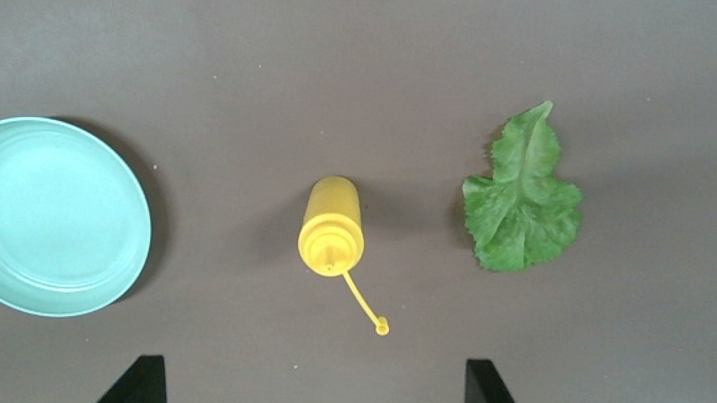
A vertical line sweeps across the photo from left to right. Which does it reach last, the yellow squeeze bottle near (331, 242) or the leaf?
the leaf

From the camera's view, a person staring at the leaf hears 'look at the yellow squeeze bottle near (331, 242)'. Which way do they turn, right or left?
left

